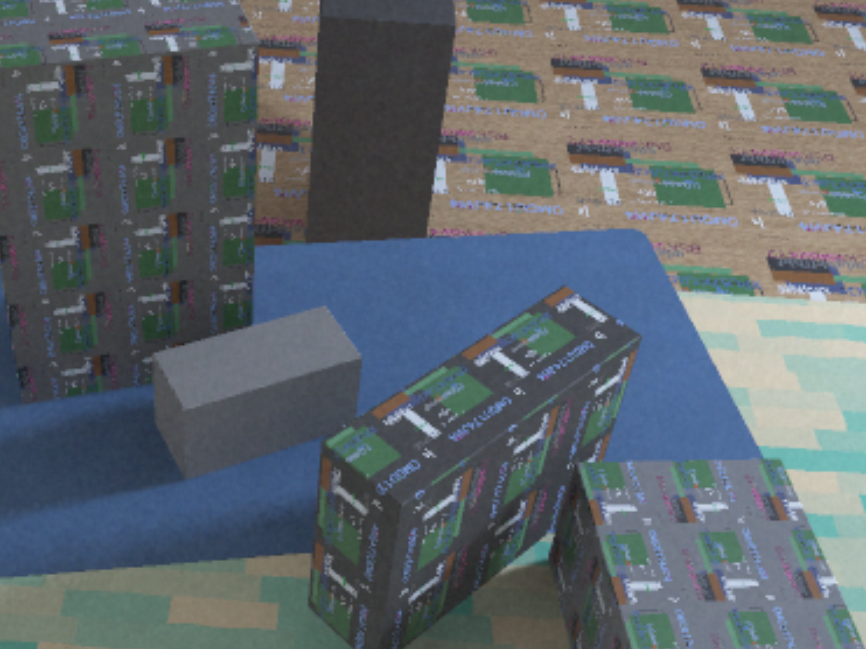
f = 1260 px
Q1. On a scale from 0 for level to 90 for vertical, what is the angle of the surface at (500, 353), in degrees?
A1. 0°

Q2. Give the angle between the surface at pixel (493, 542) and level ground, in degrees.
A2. 90°

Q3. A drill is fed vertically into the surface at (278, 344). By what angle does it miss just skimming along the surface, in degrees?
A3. 90°

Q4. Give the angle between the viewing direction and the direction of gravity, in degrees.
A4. 49°

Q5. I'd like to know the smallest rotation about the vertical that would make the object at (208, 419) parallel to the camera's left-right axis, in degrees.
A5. 30°

